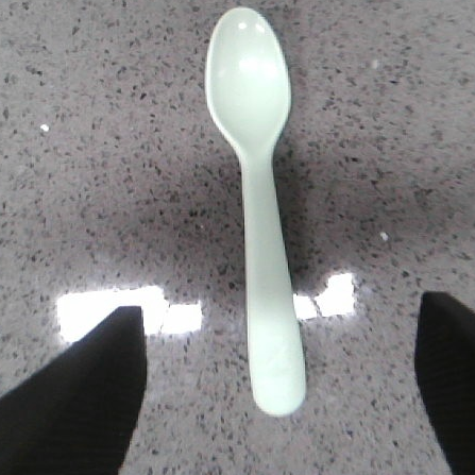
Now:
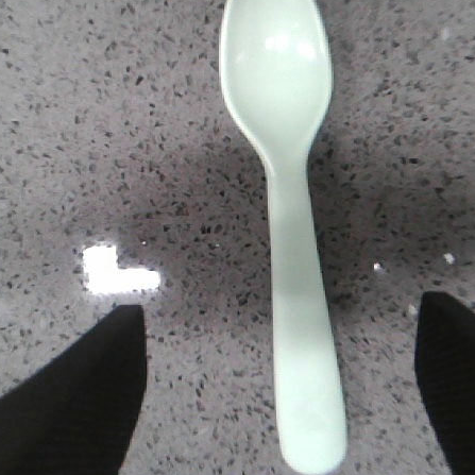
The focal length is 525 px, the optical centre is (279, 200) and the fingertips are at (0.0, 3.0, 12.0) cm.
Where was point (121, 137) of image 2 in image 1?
[128, 140]
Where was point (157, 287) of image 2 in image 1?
[154, 260]
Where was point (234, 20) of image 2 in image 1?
[216, 50]
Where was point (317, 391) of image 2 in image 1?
[281, 343]
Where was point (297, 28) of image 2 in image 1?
[263, 55]
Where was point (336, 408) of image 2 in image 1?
[297, 358]
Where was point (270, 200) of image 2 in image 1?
[244, 188]
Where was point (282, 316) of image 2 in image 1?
[253, 281]
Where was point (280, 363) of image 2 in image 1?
[251, 321]
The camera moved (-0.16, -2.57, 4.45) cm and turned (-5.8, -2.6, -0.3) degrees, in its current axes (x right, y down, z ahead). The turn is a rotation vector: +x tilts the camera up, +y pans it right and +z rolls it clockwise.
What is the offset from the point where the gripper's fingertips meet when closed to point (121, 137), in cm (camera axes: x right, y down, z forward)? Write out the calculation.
In image 1: (128, 140)
Lens distortion: small
Without the rotation = (128, 140) rotated by (5.8, 2.6, 0.3) degrees = (152, 86)
Parallax in y = 86 − 137 = -51 px
Pixels from centre = 86 − 200 = -114 px
Depth = (focal length × move down − pixels from centre × move ahead) ÷ parallax = (525 × (-2.57) − (-114) × 4.45) ÷ (-51) = (-1349.25 − (-507.3)) ÷ (-51) = -841.95 ÷ (-51) = 16.5 cm
Right of the camera = (x − centre x) × depth ÷ focal length = (121 − 279) × 16.5 ÷ 525 = -5.0 cm
Down from the camera = (y − centre y) × depth ÷ focal length = (137 − 200) × 16.5 ÷ 525 = -2.0 cm
From the fingertips = (right, down, depth) − fingertips = (-5.0, -2.0, 16.5) − (0.0, 3.0, 12.0) = (-5.0, -5.0, 4.5) cm
Between the fingers? no
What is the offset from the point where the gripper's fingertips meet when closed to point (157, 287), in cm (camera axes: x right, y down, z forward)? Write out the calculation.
In image 1: (154, 260)
Lens distortion: small
Without the rotation = (154, 260) rotated by (5.8, 2.6, 0.3) degrees = (179, 206)
Parallax in y = 206 − 287 = -81 px
Pixels from centre = 206 − 200 = 6 px
Depth = (focal length × move down − pixels from centre × move ahead) ÷ parallax = (525 × (-2.57) − 6 × 4.45) ÷ (-81) = (-1349.25 − 26.7) ÷ (-81) = -1375.95 ÷ (-81) = 17.0 cm
Right of the camera = (x − centre x) × depth ÷ focal length = (157 − 279) × 17.0 ÷ 525 = -4.0 cm
Down from the camera = (y − centre y) × depth ÷ focal length = (287 − 200) × 17.0 ÷ 525 = 2.8 cm
From the fingertips = (right, down, depth) − fingertips = (-4.0, 2.8, 17.0) − (0.0, 3.0, 12.0) = (-4.0, -0.2, 5.0) cm
Between the fingers? no
